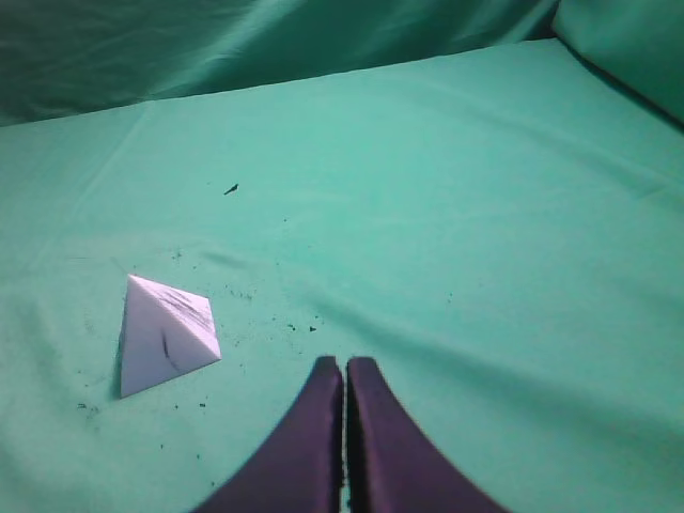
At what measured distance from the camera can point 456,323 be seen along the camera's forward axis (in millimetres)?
309

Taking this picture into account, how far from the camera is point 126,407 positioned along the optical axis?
0.993 feet

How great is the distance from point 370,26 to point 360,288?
1.497 feet

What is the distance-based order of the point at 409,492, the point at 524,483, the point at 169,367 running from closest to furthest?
the point at 409,492, the point at 524,483, the point at 169,367

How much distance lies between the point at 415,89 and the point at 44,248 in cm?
40.5

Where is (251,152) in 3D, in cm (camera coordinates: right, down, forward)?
(-9.5, -8.8, 54.0)

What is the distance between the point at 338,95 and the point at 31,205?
1.136 ft

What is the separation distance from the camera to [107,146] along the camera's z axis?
62.1 cm

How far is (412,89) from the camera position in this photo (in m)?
0.593

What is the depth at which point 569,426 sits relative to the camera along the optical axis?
9.72 inches

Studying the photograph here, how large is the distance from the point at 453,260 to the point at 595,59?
1.080 feet

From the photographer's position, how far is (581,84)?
52.7 centimetres

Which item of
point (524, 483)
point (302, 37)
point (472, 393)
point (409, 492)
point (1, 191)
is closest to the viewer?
point (409, 492)

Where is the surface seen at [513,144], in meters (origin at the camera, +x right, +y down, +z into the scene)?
(0.147, -0.081, 0.459)

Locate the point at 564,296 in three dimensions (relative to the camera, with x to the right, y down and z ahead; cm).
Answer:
(13.0, 3.5, 31.1)

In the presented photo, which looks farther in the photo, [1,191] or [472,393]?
[1,191]

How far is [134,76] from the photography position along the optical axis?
0.747 metres

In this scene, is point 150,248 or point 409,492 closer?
point 409,492

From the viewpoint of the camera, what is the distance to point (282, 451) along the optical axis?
0.255 ft

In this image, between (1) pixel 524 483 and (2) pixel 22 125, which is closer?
(1) pixel 524 483

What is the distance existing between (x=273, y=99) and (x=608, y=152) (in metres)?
0.386

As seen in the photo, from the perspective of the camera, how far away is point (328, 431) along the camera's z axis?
84mm

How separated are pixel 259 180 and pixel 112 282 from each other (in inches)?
6.26
